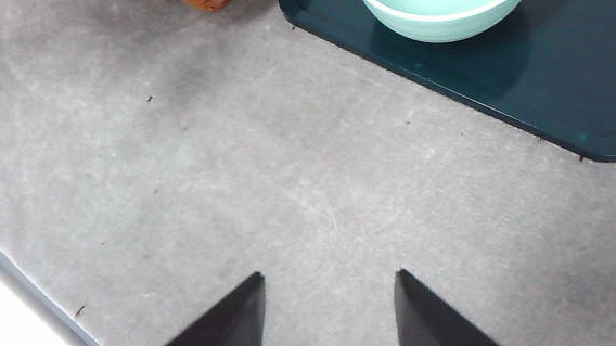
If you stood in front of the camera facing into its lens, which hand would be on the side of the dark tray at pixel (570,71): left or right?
left
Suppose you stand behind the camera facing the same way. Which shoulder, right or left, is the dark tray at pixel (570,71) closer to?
right
